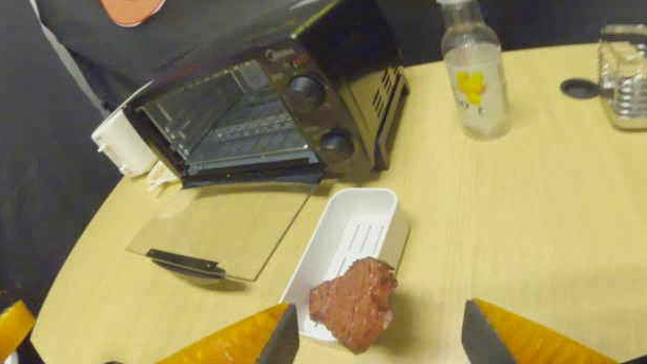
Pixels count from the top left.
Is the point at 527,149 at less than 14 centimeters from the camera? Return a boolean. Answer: False
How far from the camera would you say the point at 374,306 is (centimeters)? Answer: That's 18.9 centimeters.
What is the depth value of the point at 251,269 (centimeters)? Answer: 35.8 centimeters or so.
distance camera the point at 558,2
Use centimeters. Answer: The camera is 42.7 centimeters from the point at 558,2.
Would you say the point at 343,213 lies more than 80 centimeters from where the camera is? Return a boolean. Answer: False
